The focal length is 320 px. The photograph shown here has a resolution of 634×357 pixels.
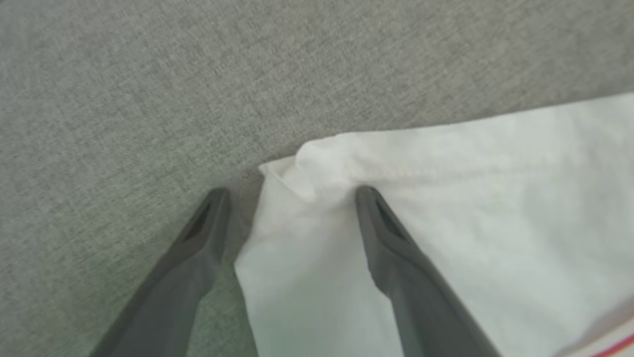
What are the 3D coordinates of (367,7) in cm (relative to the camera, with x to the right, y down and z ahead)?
(1.8, -6.0, 11.2)

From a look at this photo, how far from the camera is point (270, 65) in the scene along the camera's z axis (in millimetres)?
109

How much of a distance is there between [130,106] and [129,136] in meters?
0.010

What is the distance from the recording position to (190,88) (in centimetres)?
10.6

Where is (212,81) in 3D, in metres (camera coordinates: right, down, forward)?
(-0.036, -0.034, 0.106)

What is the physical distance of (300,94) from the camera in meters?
0.111

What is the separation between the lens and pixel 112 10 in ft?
0.329

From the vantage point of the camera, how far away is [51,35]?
98mm

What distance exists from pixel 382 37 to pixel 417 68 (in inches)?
0.64

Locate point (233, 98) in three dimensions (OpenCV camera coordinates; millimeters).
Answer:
(-28, -28, 107)

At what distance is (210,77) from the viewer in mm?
106

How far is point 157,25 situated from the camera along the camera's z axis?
103 millimetres

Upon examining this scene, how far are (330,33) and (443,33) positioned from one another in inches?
1.53

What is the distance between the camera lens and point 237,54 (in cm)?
10.7

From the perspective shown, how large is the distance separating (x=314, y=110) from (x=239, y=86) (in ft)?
0.090

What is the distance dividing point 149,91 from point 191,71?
0.053 feet

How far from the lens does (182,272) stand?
7.1cm

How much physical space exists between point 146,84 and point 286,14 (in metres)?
0.055
